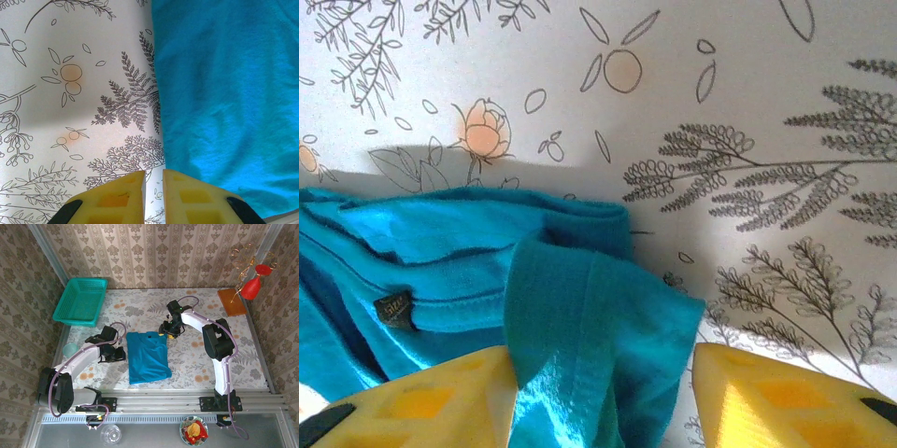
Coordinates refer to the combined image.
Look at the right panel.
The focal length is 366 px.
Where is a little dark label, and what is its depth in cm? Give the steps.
Position in the image: (393, 309)
Edges: (378, 315), (412, 309)
Span in pixels = sqrt((412 - 378)^2 + (315 - 309)^2) = 35 px
Actual span ≈ 1.3 cm
Depth = focal length * actual span / span in pixels = 366 * 1.3 / 35 = 13.6 cm
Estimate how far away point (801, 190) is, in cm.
7.6
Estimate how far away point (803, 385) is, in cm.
7.0
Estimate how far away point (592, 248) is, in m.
0.10
